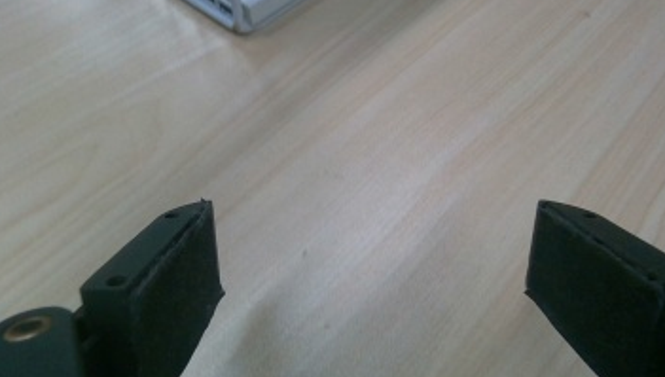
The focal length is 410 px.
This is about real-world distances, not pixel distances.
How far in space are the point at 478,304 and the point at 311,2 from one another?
0.157 metres

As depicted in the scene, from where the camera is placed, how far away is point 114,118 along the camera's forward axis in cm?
16.6

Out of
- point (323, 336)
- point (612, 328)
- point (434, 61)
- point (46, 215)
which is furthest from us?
point (434, 61)

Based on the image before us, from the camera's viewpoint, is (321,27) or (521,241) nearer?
(521,241)

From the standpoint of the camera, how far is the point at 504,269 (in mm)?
131

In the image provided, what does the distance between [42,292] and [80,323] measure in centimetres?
8.5

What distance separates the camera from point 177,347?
77 millimetres

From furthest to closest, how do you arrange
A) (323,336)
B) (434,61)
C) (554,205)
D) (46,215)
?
(434,61)
(46,215)
(323,336)
(554,205)

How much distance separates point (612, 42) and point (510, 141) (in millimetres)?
79

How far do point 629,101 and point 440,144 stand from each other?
0.271 feet

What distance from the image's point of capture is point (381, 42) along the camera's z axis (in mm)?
186

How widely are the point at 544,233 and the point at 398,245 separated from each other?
5.3 centimetres

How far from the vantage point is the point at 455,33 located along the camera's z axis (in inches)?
7.43

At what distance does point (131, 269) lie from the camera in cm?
6.7

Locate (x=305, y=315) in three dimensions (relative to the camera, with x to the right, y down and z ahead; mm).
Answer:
(-8, 39, 125)

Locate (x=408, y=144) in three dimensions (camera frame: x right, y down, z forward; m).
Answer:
(0.029, -0.017, 0.157)

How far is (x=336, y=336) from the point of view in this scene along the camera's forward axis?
12.2 centimetres

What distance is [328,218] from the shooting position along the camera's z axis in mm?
142

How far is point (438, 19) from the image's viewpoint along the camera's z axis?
0.194 metres

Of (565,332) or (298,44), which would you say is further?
(298,44)

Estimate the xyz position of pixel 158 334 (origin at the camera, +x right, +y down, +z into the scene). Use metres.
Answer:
(-0.030, 0.025, 0.069)

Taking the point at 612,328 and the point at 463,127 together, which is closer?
the point at 612,328

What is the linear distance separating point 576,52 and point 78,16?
23.2cm
